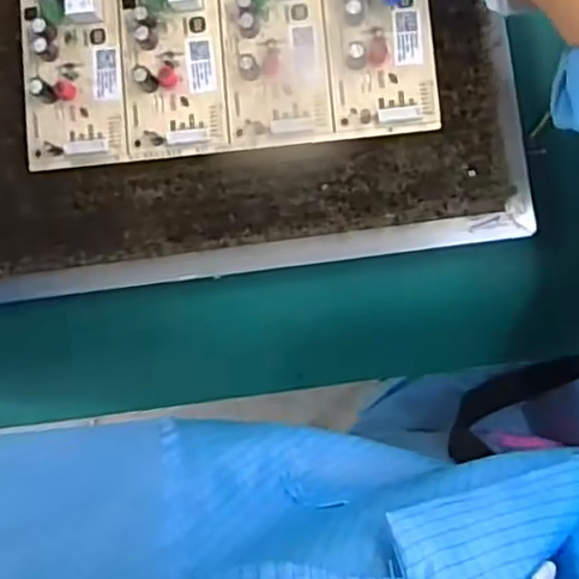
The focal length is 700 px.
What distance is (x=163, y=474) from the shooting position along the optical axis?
0.932ft

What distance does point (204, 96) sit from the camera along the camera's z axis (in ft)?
1.220

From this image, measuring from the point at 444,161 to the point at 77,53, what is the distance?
208 mm

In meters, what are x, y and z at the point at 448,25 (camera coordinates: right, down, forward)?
(0.085, -0.141, 0.359)

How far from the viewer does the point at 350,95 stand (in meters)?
0.361

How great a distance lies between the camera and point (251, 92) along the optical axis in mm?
369

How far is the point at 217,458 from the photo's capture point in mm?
301

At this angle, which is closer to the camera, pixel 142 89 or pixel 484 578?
pixel 484 578

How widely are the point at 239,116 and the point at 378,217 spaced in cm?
9.2

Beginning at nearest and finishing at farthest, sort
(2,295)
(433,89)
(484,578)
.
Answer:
(484,578)
(433,89)
(2,295)

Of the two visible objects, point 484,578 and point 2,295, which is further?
point 2,295

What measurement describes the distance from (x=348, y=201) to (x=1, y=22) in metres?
0.221

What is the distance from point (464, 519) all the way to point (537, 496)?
3.1 centimetres

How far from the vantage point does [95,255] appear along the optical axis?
0.390 metres

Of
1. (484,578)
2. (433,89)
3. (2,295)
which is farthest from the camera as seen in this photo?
(2,295)

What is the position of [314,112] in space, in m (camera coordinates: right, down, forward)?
(0.013, -0.094, 0.363)

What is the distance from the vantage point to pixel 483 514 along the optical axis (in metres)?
0.245

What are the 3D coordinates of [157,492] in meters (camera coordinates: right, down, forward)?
(-0.049, 0.074, 0.276)

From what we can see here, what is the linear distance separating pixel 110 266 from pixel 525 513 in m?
0.250

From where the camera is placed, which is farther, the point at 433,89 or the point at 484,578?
the point at 433,89

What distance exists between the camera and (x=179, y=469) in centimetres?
28.9

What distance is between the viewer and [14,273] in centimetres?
39.7

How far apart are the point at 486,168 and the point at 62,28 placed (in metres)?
0.242
